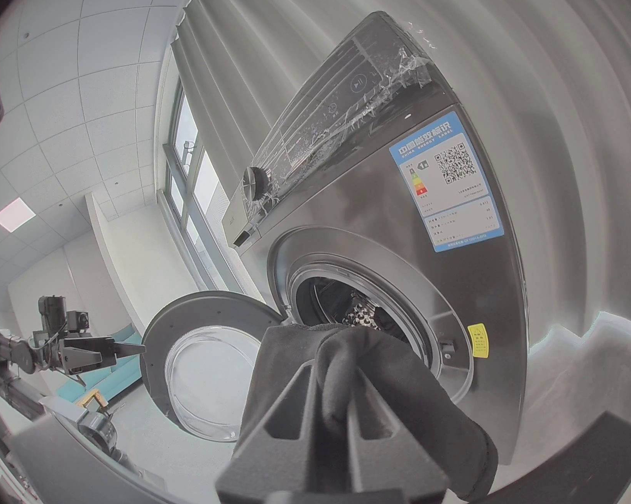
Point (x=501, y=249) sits 5.1 inches from the camera.
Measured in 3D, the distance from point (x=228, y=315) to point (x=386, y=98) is 19.9 inches.
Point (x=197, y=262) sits 130.8 inches from the camera.
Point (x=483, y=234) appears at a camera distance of 5.4 inches.
